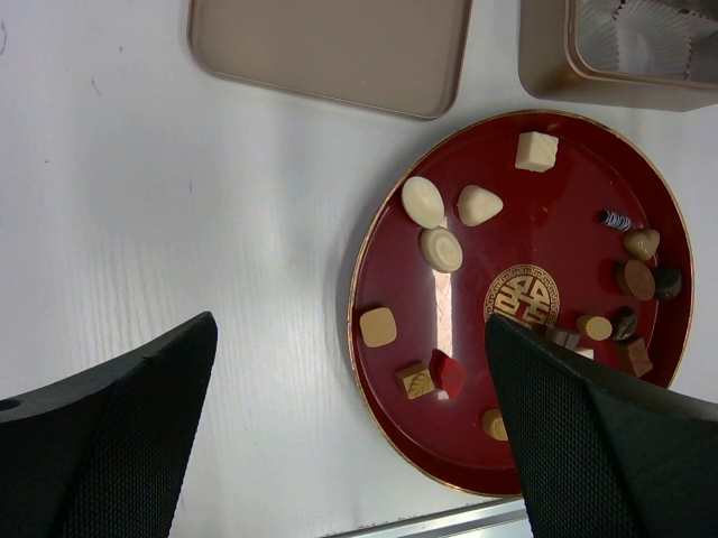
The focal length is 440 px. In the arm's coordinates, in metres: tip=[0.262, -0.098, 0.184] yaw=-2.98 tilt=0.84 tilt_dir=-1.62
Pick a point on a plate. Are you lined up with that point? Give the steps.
Plate: at (528, 213)
Where the gripper would land if lowered straight down: (297, 281)
Gap right in the picture ≈ 0.183 m
Gap up in the picture ≈ 0.051 m
Picture right, in the arm's axes = (cos(yaw), sin(yaw)) = (cos(-2.98), sin(-2.98)) = (-0.987, -0.161)
Picture up, in the arm's axes = (-sin(yaw), cos(yaw)) = (0.161, -0.987)
Move = gap right × picture right + gap up × picture up = 0.183 × (-0.987, -0.161) + 0.051 × (0.161, -0.987) = (-0.172, -0.080) m
Goal = tip + move = (0.262, -0.098) + (-0.172, -0.080) = (0.090, -0.178) m
Distance to move = √((-0.172)² + (-0.080)²) = 0.190 m
Lined up (within 0.02 m)? 0.190 ≥ 0.02, so no
